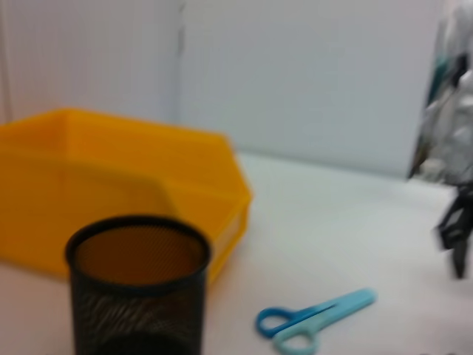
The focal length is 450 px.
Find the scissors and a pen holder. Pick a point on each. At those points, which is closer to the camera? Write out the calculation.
Scissors: at (306, 322), depth ~ 35.9 cm
Pen holder: at (138, 266), depth ~ 30.6 cm
Comparison: 30.6 < 35.9
Answer: pen holder
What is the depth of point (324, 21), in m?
0.69
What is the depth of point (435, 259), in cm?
48.5
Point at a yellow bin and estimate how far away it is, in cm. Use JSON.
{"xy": [79, 168], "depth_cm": 34.2}
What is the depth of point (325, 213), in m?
0.57
